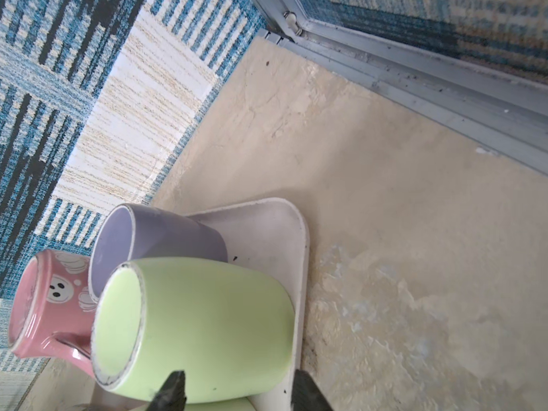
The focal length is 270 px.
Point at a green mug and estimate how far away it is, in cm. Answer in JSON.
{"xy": [196, 315], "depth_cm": 13.7}
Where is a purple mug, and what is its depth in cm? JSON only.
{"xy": [141, 231], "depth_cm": 18.1}
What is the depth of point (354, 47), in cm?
27.0
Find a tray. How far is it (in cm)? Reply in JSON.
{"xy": [262, 227], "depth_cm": 22.1}
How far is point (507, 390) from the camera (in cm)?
11.1
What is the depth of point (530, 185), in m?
0.122
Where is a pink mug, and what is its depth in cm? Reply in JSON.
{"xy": [53, 304], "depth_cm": 21.1}
